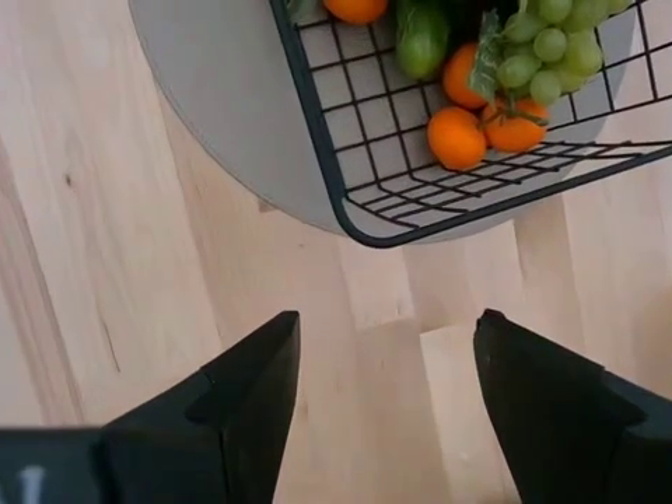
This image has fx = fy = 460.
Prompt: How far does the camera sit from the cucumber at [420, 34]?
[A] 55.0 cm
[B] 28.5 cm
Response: B

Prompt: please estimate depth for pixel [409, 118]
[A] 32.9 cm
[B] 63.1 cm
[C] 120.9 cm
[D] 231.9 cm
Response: A

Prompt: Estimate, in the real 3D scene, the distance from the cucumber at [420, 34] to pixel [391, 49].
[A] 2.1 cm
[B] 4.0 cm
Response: B

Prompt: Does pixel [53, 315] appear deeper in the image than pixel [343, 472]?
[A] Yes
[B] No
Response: B

